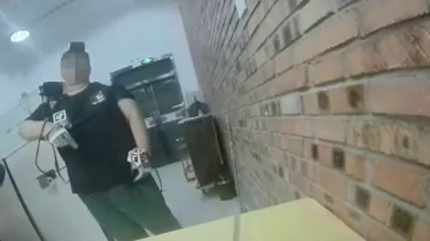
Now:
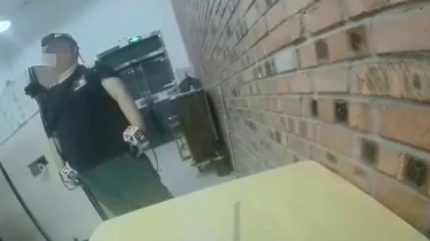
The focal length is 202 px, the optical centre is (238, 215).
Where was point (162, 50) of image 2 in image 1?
[173, 72]
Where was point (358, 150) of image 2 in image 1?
[352, 195]
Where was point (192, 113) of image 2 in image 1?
[199, 137]
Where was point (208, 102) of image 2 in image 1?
[215, 128]
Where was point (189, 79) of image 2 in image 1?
[198, 103]
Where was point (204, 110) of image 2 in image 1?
[211, 135]
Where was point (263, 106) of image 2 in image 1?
[268, 141]
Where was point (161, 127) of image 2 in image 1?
[168, 148]
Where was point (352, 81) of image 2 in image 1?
[350, 133]
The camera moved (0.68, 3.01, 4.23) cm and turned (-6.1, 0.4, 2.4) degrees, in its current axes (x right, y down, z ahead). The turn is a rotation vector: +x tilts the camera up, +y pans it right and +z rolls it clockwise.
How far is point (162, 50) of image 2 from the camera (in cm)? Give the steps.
Match in image 1: (173, 72)
Lens distortion: too large to triangulate
Estimated depth ≈ 401.6 cm
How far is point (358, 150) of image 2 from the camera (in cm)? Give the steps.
Match in image 1: (352, 195)
Lens distortion: too large to triangulate
Estimated depth ≈ 33.5 cm
